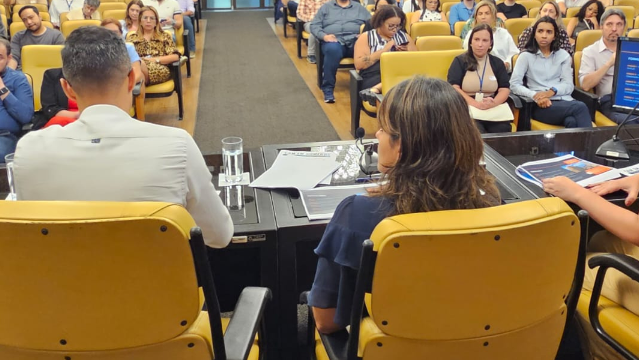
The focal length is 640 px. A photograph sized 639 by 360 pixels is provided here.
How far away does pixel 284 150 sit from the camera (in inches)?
102

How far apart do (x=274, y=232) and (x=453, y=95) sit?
686 millimetres

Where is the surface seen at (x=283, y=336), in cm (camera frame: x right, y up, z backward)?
(-12, -52, -219)

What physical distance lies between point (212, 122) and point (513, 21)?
316 centimetres

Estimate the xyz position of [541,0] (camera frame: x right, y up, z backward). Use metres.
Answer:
(3.37, 2.72, -9.52)

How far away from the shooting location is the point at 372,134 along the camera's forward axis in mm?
5415

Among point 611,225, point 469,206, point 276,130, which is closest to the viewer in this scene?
point 469,206

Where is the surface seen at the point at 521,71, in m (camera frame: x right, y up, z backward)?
(1.37, 0.74, -4.28)

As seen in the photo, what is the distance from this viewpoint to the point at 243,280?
2.59 m

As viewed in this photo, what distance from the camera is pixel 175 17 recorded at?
291 inches

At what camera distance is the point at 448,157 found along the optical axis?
1448mm

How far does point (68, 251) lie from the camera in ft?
3.80

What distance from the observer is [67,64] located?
5.85 feet

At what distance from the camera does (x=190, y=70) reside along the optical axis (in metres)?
7.86

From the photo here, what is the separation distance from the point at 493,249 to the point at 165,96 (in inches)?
186

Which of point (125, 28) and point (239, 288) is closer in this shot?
point (239, 288)

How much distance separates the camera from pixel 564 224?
1.24m

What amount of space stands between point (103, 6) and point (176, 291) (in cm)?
775

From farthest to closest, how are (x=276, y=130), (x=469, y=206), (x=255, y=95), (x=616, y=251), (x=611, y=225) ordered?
(x=255, y=95) > (x=276, y=130) > (x=616, y=251) > (x=611, y=225) > (x=469, y=206)

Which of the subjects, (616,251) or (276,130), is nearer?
(616,251)

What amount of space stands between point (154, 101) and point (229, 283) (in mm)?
4414

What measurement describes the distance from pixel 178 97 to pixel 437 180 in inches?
188

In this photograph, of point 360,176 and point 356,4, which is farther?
point 356,4
